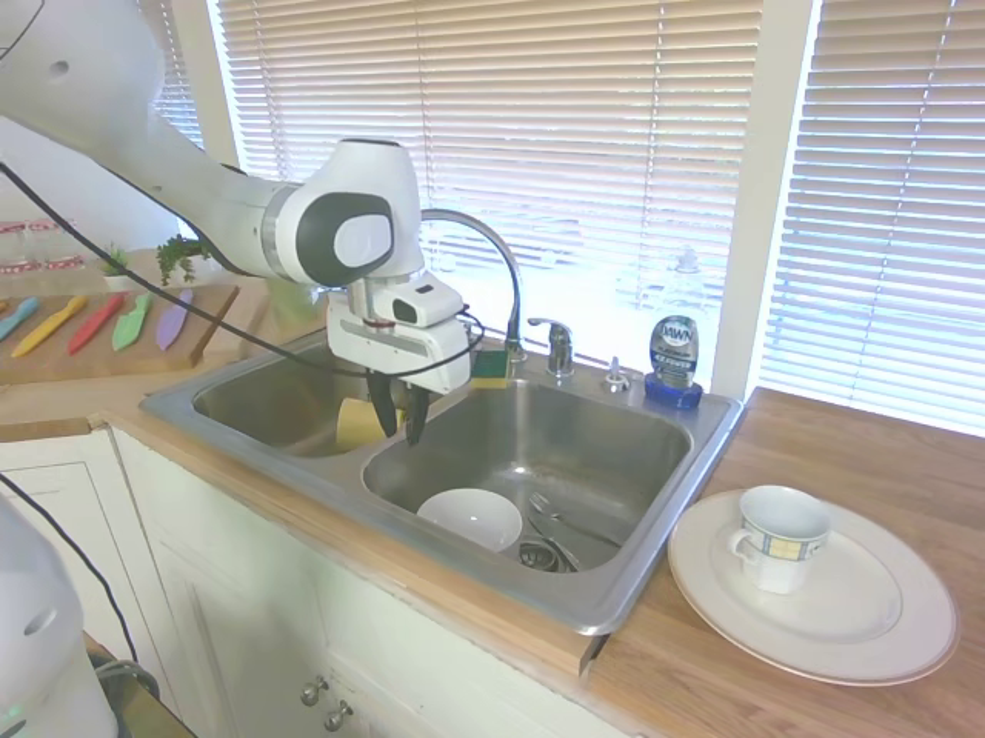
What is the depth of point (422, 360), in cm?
64.7
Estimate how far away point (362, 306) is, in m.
0.637
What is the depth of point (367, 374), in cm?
73.3
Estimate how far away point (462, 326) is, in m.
0.642
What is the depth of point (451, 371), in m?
0.633
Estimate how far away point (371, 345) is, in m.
0.694
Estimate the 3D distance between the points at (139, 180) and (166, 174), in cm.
2.2
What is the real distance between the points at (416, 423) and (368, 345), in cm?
10.6
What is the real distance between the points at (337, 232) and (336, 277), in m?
0.041
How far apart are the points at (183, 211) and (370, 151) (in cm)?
17.5
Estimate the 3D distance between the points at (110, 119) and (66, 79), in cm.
3.1
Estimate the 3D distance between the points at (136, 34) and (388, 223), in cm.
24.7
